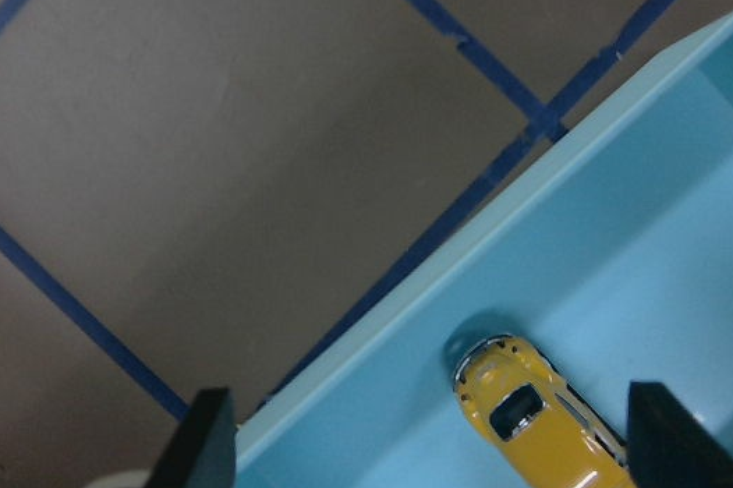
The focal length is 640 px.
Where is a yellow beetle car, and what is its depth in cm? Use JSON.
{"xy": [512, 395], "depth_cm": 29.0}
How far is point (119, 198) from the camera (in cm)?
33.6
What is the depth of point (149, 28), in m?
0.330
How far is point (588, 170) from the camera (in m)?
0.315
